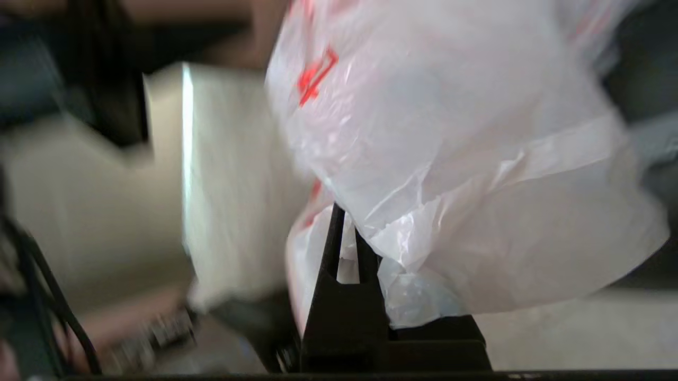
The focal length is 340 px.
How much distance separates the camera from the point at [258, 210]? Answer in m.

0.799 m

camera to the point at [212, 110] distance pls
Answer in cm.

87.1 cm

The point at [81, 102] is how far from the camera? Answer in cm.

17.6 cm

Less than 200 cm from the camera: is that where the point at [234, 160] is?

Yes

